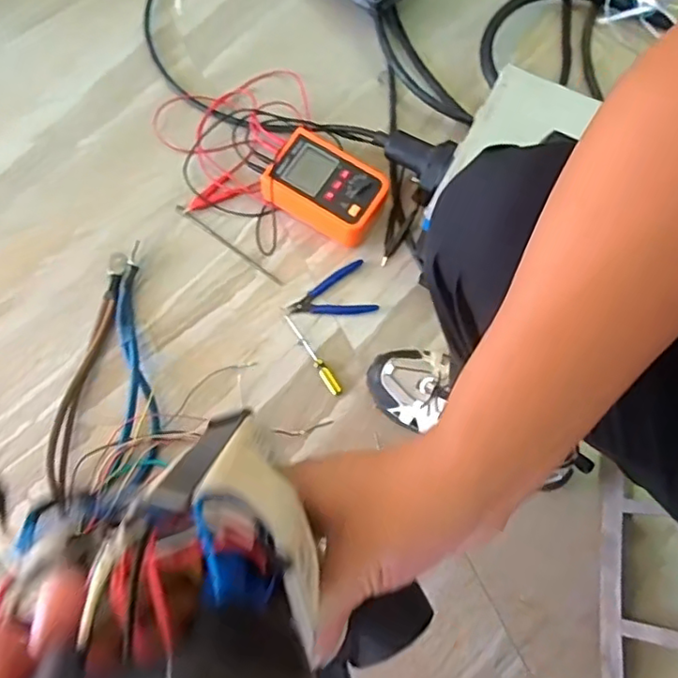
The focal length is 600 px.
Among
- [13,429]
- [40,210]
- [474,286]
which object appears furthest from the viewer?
[40,210]

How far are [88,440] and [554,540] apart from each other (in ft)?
2.044

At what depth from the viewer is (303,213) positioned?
0.865 m

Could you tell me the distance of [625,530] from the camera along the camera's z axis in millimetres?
764

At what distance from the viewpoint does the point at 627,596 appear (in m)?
0.734

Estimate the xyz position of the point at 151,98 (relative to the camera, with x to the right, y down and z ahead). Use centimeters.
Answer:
(-29.9, -38.3, 95.6)

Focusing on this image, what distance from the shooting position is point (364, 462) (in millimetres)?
276

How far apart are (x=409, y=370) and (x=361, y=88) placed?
53.0cm

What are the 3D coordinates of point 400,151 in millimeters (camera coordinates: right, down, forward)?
(89, -269, 861)

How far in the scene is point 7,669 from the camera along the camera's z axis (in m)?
0.122

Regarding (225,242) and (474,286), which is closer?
(474,286)

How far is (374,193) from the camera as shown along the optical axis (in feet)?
2.774

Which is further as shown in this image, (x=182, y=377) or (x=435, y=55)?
(x=435, y=55)

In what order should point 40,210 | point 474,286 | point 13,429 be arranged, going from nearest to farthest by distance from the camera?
point 474,286 → point 13,429 → point 40,210

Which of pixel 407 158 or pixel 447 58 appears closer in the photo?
pixel 407 158

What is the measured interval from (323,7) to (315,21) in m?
0.026

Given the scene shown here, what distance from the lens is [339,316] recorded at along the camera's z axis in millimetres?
846

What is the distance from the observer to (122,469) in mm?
768

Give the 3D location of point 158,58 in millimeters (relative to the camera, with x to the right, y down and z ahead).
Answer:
(-300, -464, 993)

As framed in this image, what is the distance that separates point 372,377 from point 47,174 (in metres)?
0.585

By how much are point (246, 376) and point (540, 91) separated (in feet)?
1.754

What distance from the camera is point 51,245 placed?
89.5 cm

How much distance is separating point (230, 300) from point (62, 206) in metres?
0.300
